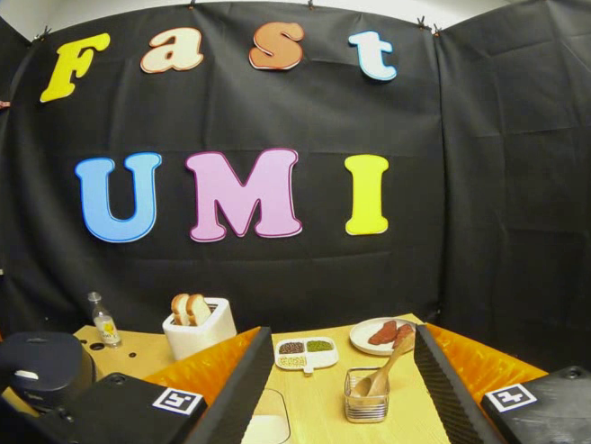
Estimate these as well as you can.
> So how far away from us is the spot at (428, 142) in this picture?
It's roughly 111.4 cm from the lens.
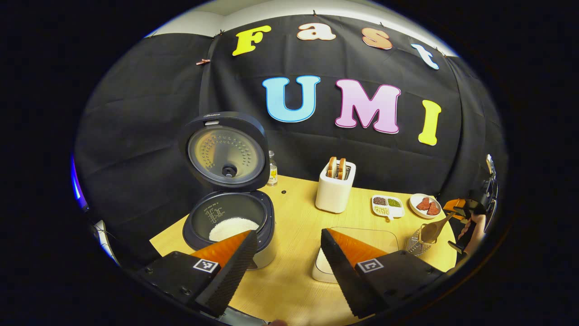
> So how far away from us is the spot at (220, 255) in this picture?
It's roughly 8.3 cm from the lens.
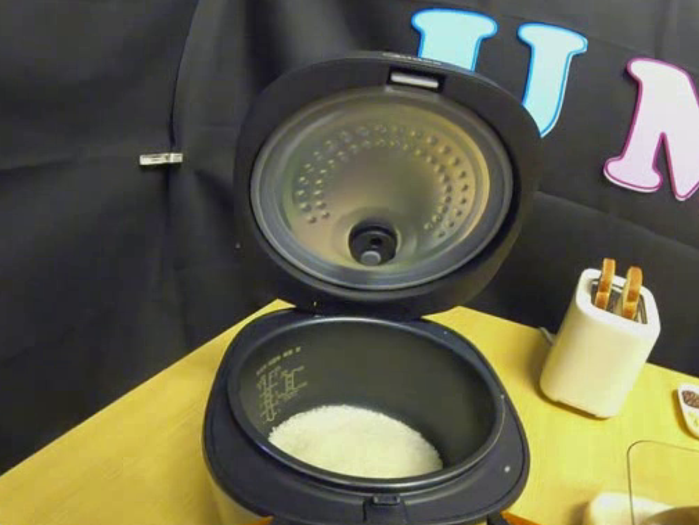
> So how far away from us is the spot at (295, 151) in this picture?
It's roughly 31.8 cm from the lens.
